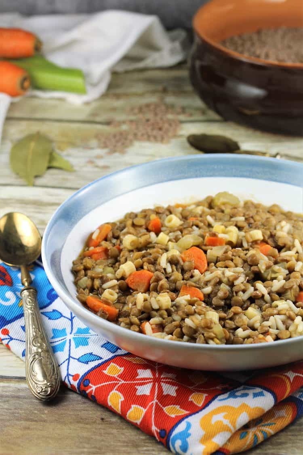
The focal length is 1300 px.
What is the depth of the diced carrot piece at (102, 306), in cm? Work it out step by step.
Endpoints: (85, 300), (117, 316)
True size ≈ 2.4 cm
Size in pixels = √((117 − 85)² + (316 − 300)²) = 36 px
Distance = focal length × true size / size in pixels = 1300 × 2.4 / 36 = 86.7 cm
